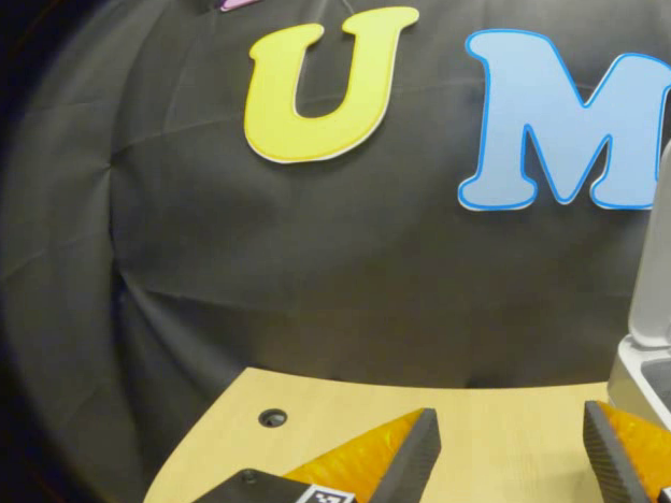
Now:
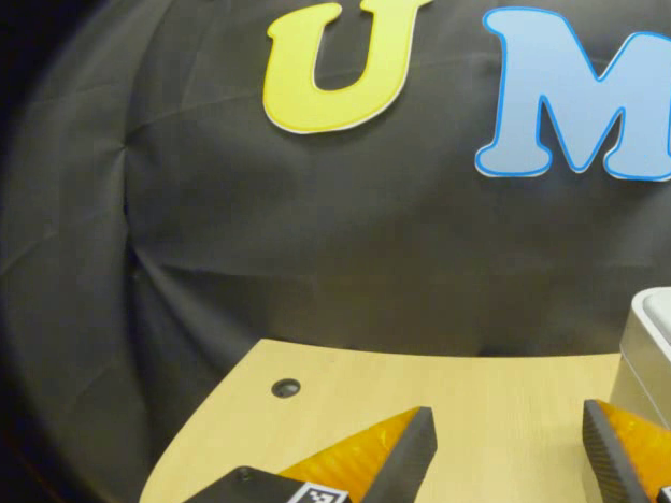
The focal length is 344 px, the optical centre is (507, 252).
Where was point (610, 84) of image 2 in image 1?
[596, 110]
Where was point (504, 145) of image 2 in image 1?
[488, 177]
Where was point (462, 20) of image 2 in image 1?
[445, 44]
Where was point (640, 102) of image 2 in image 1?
[627, 128]
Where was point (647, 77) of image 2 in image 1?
[634, 102]
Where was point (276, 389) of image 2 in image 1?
[264, 419]
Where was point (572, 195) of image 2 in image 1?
[558, 226]
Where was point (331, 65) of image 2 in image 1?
[313, 90]
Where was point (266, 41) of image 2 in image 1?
[248, 62]
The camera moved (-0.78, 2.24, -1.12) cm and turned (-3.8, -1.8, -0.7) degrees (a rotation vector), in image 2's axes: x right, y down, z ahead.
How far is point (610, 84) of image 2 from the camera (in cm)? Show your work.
In image 1: (596, 110)
Lens distortion: too large to triangulate
Depth by eye ≈ 46.0 cm
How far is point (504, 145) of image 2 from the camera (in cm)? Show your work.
In image 1: (488, 177)
Lens distortion: too large to triangulate
Depth by eye ≈ 48.3 cm
